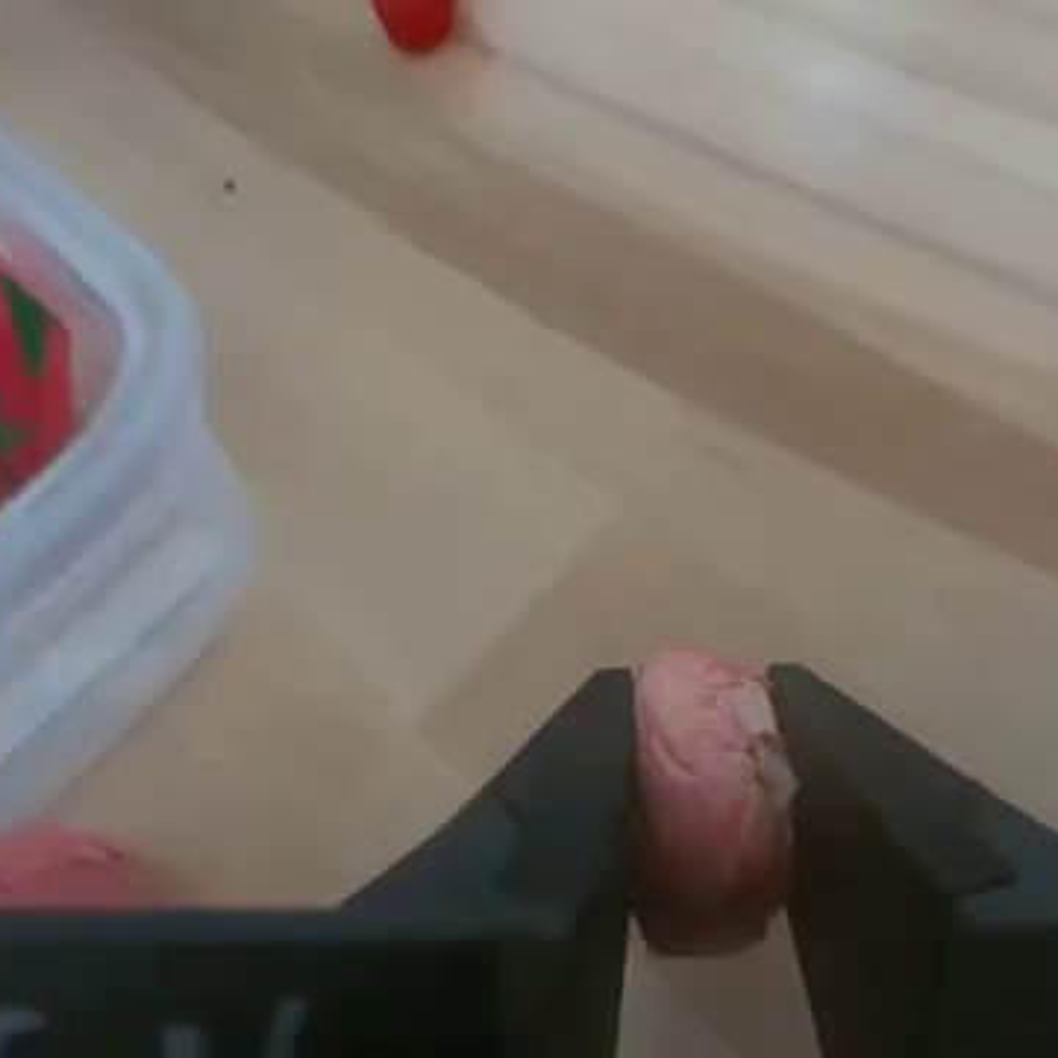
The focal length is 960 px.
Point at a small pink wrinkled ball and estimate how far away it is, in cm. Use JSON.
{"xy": [718, 783], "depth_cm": 8.8}
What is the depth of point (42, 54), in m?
0.265
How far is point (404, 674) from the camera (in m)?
0.144
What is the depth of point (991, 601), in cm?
13.1
